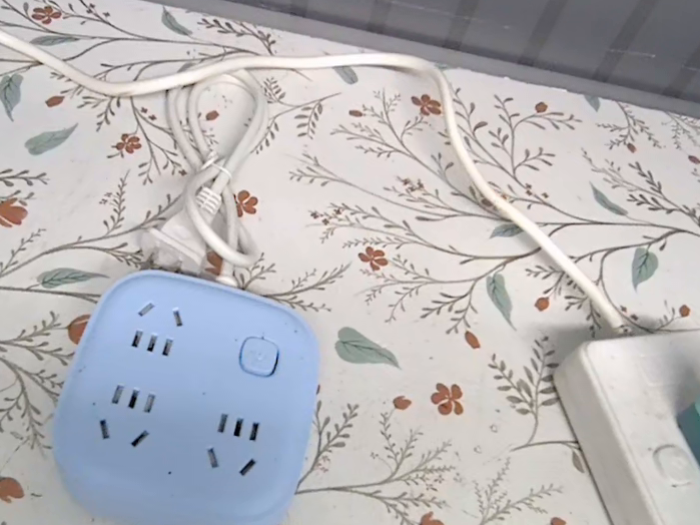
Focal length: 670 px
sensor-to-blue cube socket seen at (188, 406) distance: 25.4 centimetres.
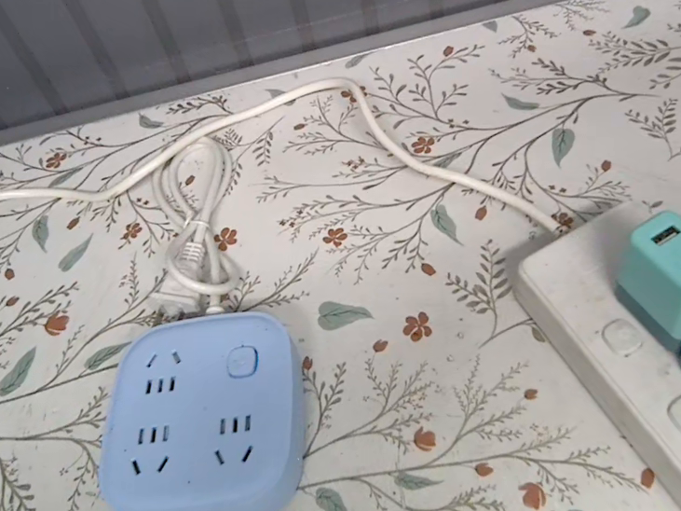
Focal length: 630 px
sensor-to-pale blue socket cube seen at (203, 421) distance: 31.5 centimetres.
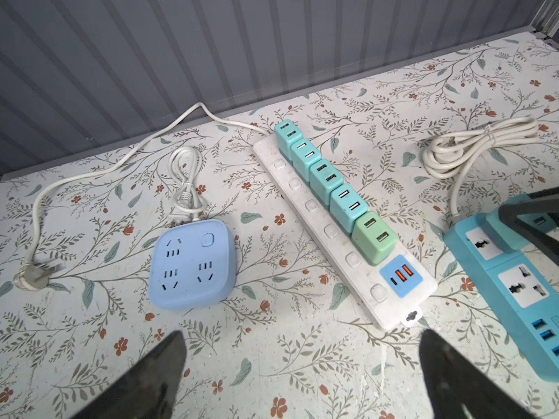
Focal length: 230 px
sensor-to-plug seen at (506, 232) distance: 21.9 centimetres.
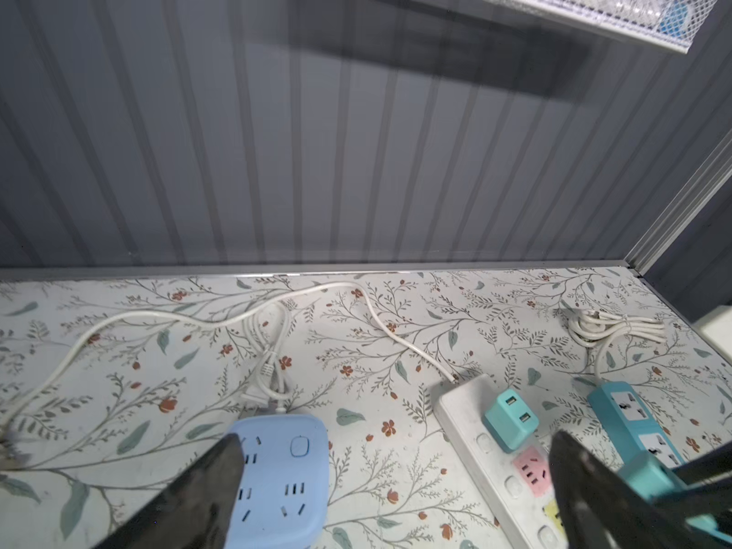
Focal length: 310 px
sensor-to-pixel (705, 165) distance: 53.4 centimetres.
